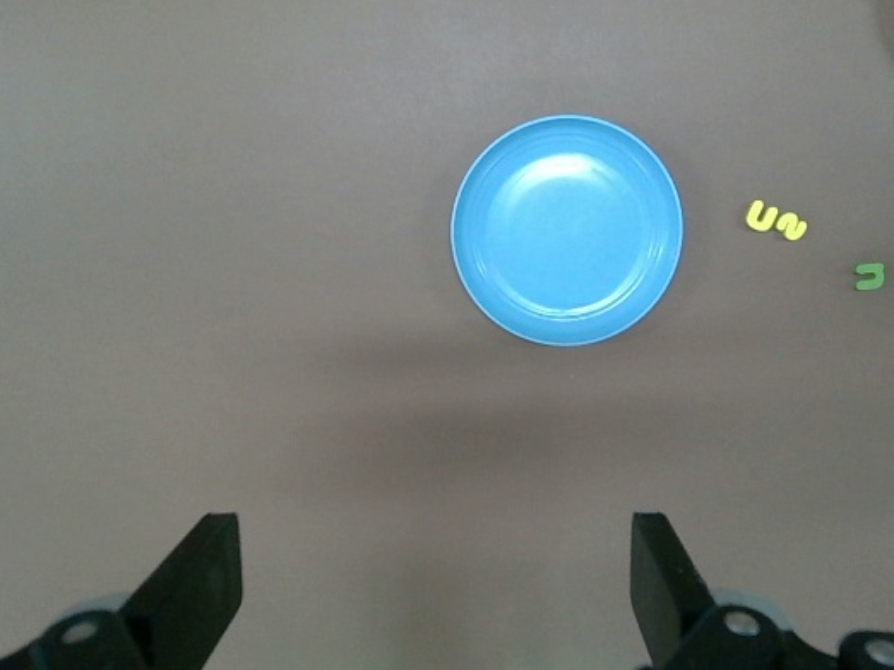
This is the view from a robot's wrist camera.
In the tool frame, what is the left/right and up/down move toward the blue plate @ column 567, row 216?
[1] 0.086 m to the right, 0.077 m up [2] 0.086 m to the left, 0.077 m up [3] 0.086 m to the right, 0.077 m down [4] 0.086 m to the left, 0.077 m down
Answer:
1
Teleop check — nudging the hand 0.2 m forward, would it still be short of the blue plate?
[1] No [2] Yes
Answer:
2
